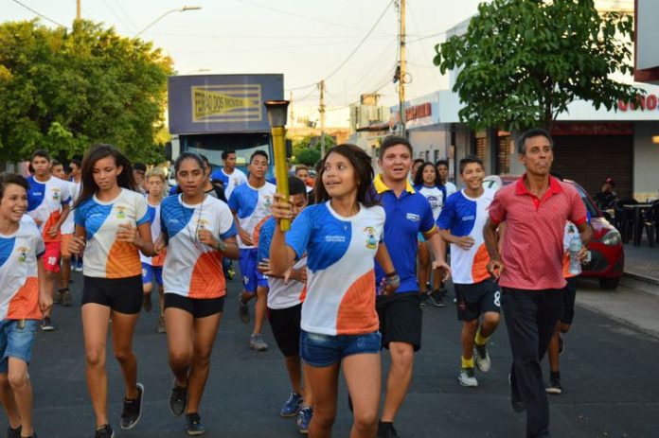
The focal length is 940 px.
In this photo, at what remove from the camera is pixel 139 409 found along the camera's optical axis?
6.65m

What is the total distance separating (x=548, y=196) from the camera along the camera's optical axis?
6.20 meters

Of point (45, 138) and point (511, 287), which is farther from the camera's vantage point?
point (45, 138)

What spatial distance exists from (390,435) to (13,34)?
94.0 feet

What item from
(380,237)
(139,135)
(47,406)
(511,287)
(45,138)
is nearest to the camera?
(380,237)

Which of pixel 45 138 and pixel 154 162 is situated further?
pixel 154 162

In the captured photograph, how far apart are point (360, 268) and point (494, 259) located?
1.77m

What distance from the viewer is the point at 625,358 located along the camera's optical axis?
9164mm

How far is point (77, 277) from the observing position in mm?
16562

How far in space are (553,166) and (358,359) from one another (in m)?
26.4

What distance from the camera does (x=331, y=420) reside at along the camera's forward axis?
4930 mm

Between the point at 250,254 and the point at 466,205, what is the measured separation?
8.74 ft

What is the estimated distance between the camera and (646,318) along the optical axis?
38.6 ft

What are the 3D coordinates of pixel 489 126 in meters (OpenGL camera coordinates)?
(2.88, 1.68, -17.02)

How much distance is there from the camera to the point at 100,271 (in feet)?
20.6

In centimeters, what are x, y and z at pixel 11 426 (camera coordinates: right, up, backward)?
(-206, -135, -612)

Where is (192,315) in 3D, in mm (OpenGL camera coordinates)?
(-933, -658, -6426)

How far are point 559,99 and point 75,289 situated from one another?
354 inches

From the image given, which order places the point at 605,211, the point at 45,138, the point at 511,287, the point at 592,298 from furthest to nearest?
1. the point at 45,138
2. the point at 605,211
3. the point at 592,298
4. the point at 511,287

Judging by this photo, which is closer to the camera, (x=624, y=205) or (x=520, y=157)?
(x=520, y=157)

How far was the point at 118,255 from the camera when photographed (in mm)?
6336

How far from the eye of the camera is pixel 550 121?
17281 mm

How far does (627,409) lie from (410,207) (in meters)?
2.35
